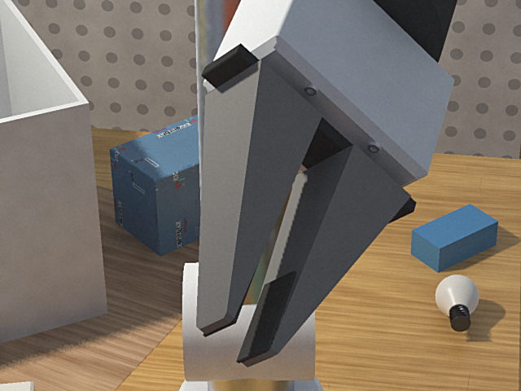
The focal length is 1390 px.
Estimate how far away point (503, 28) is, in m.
1.48
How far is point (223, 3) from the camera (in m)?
0.74
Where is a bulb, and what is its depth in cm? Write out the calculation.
Position in the image: (457, 300)
Endpoints: (445, 278), (469, 315)
Apparent span = √((469 - 445)² + (315 - 278)²) = 44 px
Real span ≈ 3.2 cm
Distance from the camera = focal length · real span / apparent span = 1390 · 3.2 / 44 = 101.1 cm
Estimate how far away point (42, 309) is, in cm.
96.0
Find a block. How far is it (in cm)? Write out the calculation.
Position in the image: (453, 238)
Endpoints: (413, 256), (495, 219)
Apparent span = √((495 - 413)² + (256 - 219)²) = 90 px
Real span ≈ 6.7 cm
Distance from the camera = focal length · real span / apparent span = 1390 · 6.7 / 90 = 103.5 cm
